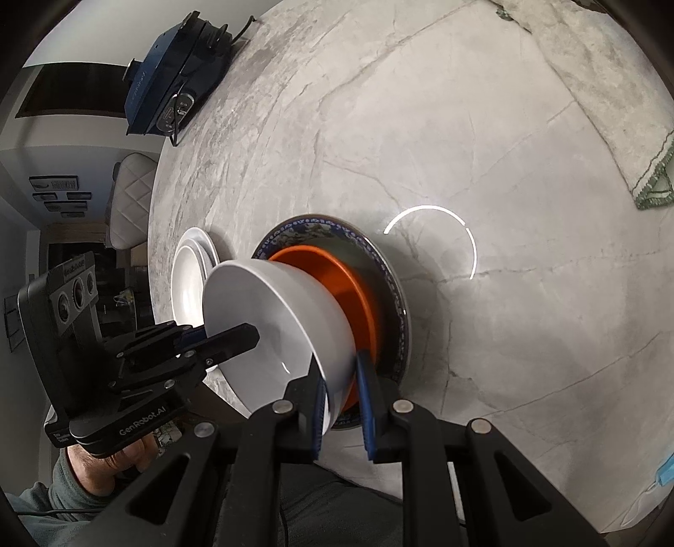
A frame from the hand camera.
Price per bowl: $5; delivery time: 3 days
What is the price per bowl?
$5
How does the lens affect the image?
Wide-angle fisheye distortion
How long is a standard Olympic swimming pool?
An Olympic swimming pool is 50 metres long.
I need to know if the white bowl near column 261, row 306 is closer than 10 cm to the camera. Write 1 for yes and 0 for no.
0
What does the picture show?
Black grippers hold a white bowl over an orange bowl and a patterned dish on a marbled grey surface.
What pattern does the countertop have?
Grey marble-like veining
